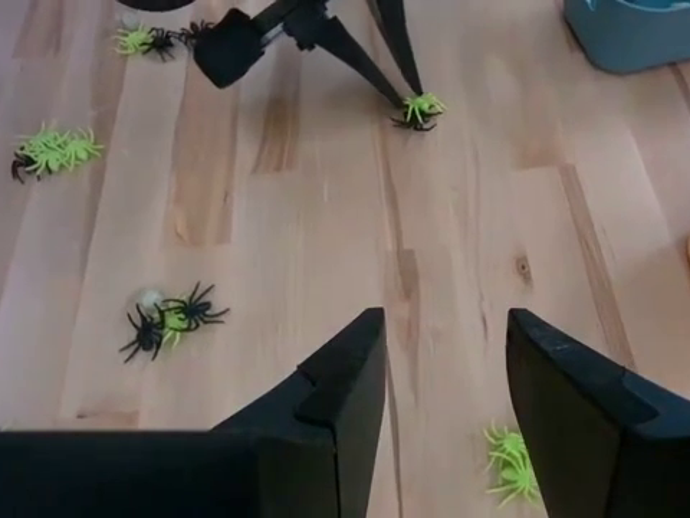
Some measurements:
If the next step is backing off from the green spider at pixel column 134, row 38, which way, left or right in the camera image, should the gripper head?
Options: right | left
right
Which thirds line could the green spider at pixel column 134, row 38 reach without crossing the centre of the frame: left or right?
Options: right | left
left
